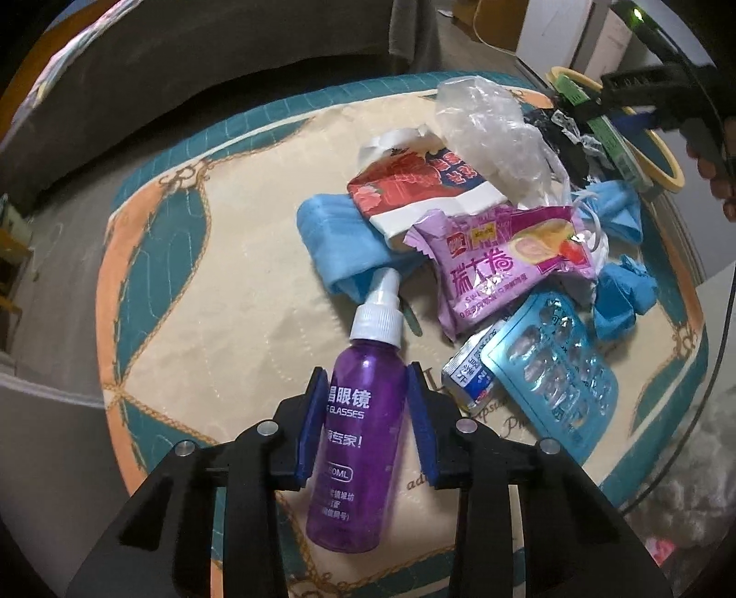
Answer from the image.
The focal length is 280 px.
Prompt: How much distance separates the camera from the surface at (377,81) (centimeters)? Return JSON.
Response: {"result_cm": 21.2}

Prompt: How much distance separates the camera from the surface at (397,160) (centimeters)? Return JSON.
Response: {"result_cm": 14.6}

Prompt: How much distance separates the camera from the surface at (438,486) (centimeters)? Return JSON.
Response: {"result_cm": 6.4}

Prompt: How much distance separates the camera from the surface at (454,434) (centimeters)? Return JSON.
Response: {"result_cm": 7.6}

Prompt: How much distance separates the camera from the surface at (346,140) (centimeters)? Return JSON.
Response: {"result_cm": 18.9}

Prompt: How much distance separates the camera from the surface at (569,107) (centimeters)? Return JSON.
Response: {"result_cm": 18.1}

